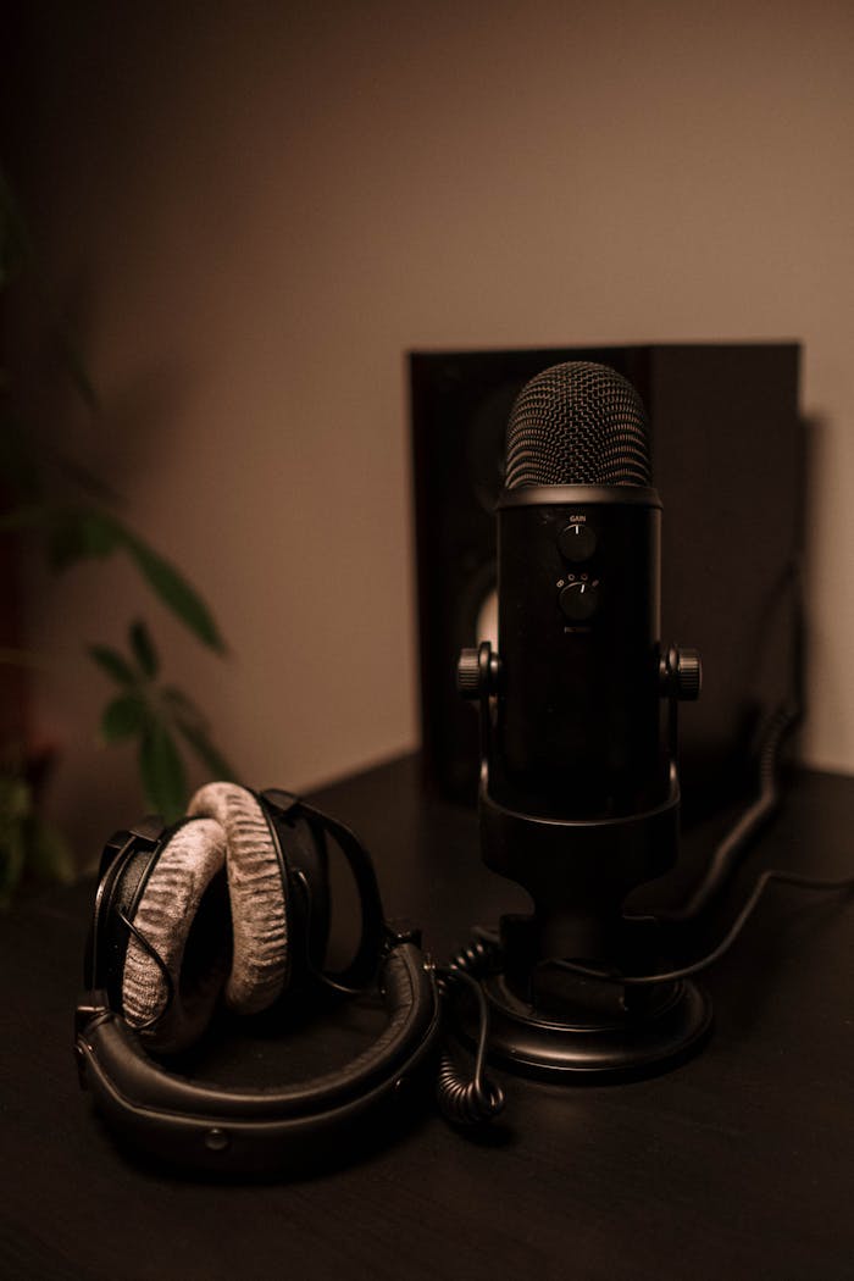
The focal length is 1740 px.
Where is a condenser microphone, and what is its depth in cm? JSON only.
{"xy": [581, 736], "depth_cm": 71.3}
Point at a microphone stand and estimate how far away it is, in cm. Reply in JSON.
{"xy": [581, 919], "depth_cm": 72.4}
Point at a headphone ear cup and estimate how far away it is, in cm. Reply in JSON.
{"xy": [178, 941], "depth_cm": 68.3}
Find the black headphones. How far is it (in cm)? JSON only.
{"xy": [248, 959], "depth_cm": 70.3}
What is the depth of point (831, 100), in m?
1.061
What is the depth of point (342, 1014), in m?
0.760
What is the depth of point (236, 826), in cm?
71.2
